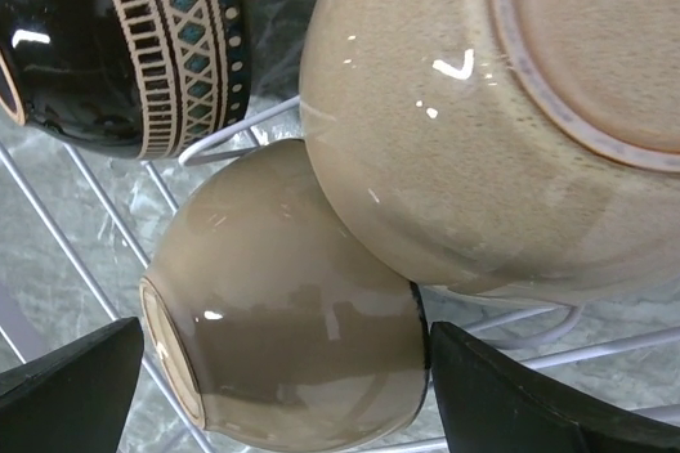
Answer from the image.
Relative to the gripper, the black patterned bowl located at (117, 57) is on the left.
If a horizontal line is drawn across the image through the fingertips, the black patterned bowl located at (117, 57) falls above it.
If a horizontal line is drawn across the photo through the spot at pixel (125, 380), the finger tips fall above it.
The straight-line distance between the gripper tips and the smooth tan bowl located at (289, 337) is 0.9 cm.
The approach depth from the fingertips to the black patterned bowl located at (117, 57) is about 4.7 cm.
